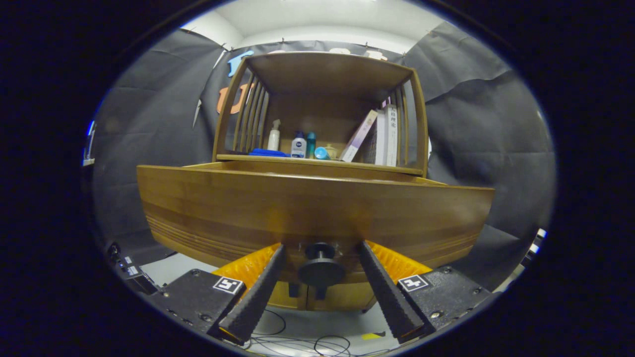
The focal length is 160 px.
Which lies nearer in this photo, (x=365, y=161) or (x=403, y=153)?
(x=403, y=153)

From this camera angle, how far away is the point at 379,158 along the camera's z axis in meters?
0.516

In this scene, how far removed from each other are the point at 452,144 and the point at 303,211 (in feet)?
3.113

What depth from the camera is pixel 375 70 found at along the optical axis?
0.384 m

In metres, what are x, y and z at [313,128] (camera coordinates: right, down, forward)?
(-0.036, -0.257, 0.657)

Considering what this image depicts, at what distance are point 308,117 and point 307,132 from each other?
0.078 meters

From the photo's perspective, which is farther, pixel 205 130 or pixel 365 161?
pixel 205 130

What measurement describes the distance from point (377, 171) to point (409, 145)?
22.5 centimetres

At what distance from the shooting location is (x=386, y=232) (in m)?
0.143

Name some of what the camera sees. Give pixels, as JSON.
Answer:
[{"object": "black knob", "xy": [321, 267]}]

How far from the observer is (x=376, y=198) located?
133 mm

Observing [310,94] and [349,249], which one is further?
[310,94]

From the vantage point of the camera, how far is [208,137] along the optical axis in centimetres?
83.1

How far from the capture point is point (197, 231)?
13.5 centimetres

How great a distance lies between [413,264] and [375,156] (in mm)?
480

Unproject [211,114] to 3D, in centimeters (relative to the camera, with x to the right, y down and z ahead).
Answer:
(-75.8, -52.0, 79.6)

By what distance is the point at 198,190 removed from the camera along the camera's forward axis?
124 millimetres

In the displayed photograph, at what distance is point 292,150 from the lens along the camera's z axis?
0.614 meters
